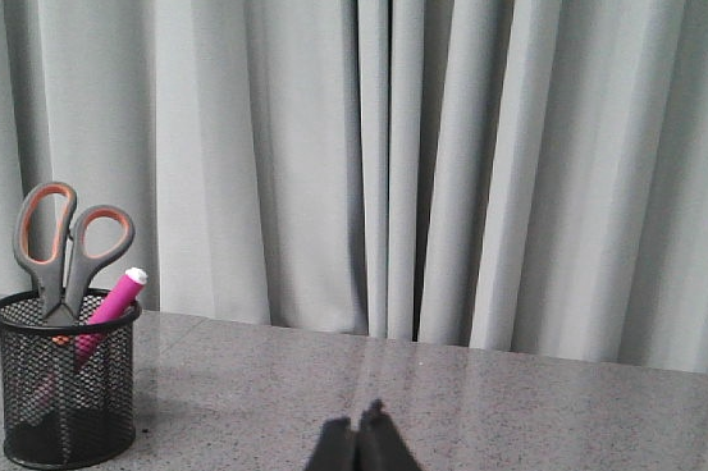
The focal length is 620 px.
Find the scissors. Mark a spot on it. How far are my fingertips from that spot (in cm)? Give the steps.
Where the fingertips would meet: pixel (363, 462), depth ≈ 11.7 cm
Scissors: pixel (60, 302), depth ≈ 44.2 cm
Ahead = object depth - fingertip depth = 44.2 - 11.7 = 32.5 cm
Right of the fingertips ≈ -21.0 cm
Down from the fingertips ≈ -2.5 cm
Straight-line distance = √(ahead² + right² + down²) = √(32.5² + (-21.0)² + (-2.5)²) = 38.8 cm
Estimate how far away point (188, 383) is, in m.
0.545
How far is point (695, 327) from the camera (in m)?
0.666
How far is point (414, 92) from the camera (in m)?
0.639
